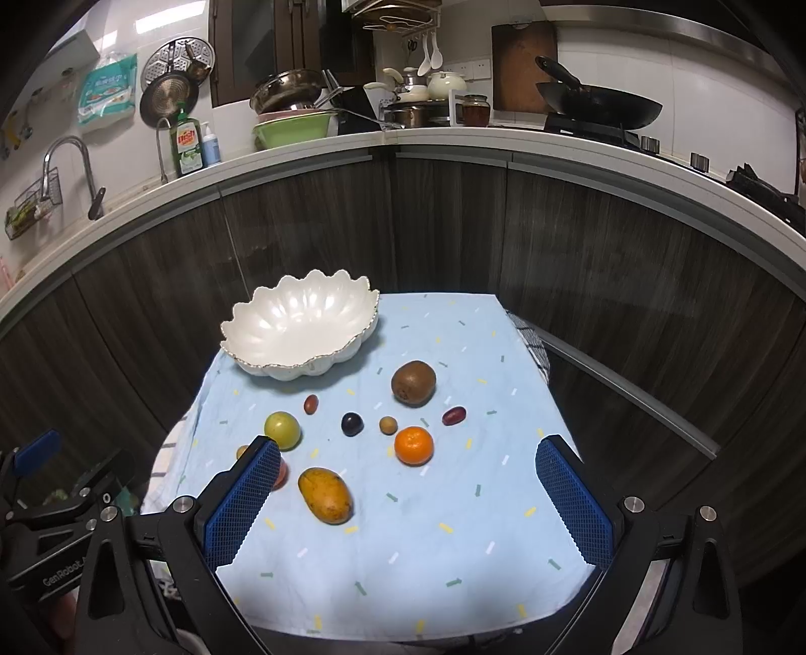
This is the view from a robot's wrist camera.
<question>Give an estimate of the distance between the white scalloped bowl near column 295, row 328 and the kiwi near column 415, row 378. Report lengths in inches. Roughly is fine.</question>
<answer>approximately 11 inches</answer>
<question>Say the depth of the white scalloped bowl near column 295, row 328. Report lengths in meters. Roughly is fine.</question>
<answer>approximately 0.56 meters</answer>
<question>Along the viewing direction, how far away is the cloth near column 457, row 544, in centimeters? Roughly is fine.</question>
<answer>approximately 26 centimeters</answer>
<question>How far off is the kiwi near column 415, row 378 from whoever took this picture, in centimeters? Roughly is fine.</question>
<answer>approximately 40 centimeters</answer>
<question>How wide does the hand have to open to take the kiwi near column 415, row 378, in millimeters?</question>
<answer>approximately 60 millimeters</answer>
